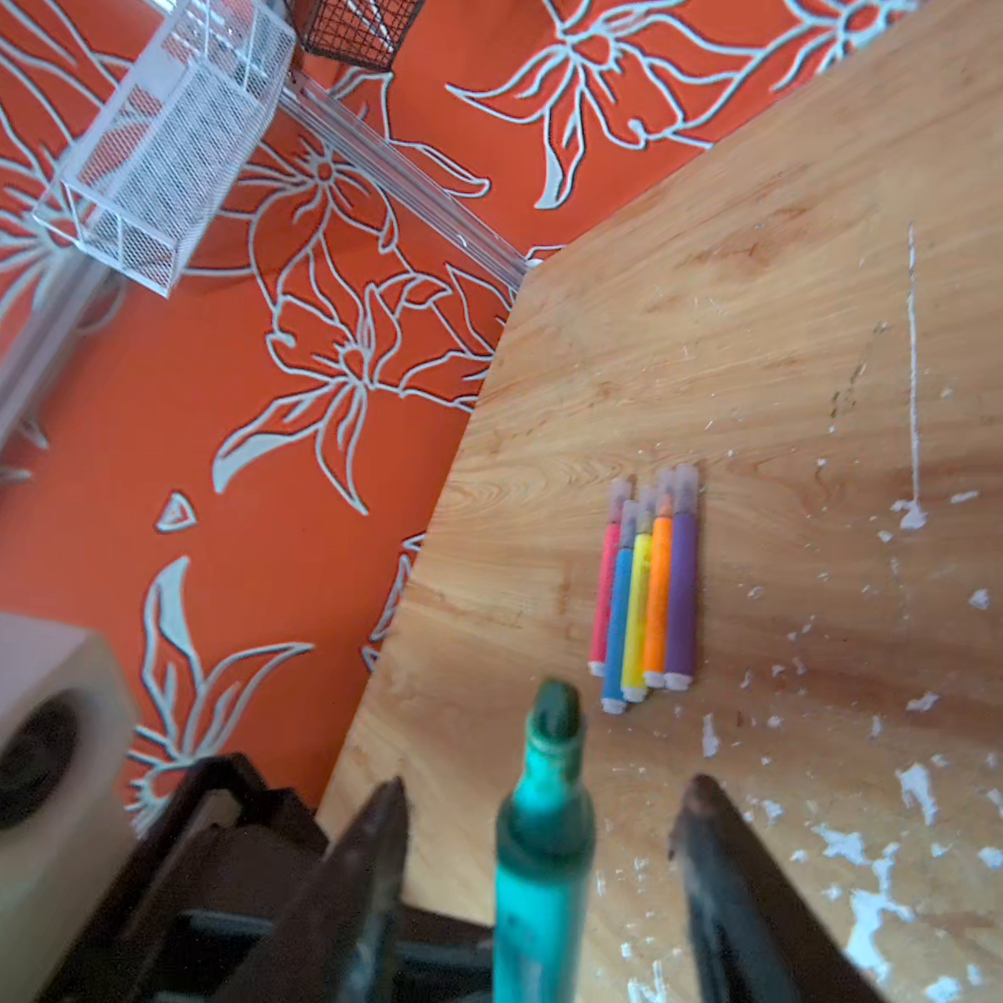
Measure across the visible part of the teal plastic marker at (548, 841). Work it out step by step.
Physical span ~ 1.4 cm
Edges: (496, 840), (594, 842)
Span in the image = sqrt((594 - 496)**2 + (842 - 840)**2) = 98 px
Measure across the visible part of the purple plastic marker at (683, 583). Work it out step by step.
Physical span ~ 13.5 cm
Edges: (678, 690), (690, 466)
Span in the image = sqrt((690 - 678)**2 + (690 - 466)**2) = 224 px
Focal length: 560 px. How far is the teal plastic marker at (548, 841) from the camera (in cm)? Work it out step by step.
Depth = focal length * physical span / span in the image = 560 * 1.4 / 98 = 8.0 cm
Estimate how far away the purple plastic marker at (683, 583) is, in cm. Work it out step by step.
Depth = focal length * physical span / span in the image = 560 * 13.5 / 224 = 33.8 cm
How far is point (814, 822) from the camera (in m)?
0.236
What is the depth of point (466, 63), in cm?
59.3
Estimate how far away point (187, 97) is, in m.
0.511
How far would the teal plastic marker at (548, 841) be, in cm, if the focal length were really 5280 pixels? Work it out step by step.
Depth = focal length * physical span / span in the image = 5280 * 1.4 / 98 = 75.4 cm
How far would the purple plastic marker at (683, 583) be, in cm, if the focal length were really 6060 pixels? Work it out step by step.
Depth = focal length * physical span / span in the image = 6060 * 13.5 / 224 = 365.2 cm
